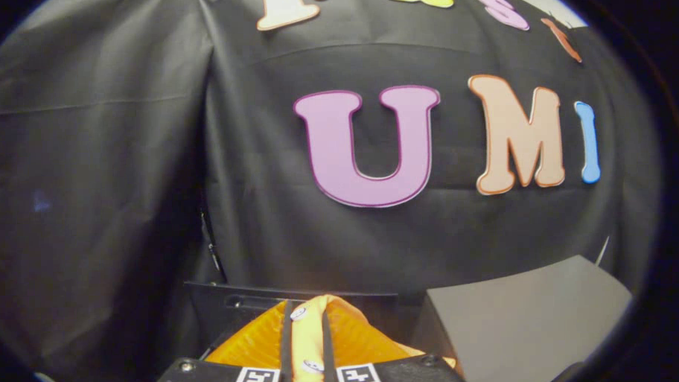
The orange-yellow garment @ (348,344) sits 0.087m from the camera.
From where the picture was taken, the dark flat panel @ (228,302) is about 0.320m away.
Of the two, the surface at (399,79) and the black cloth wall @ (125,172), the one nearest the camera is the black cloth wall @ (125,172).
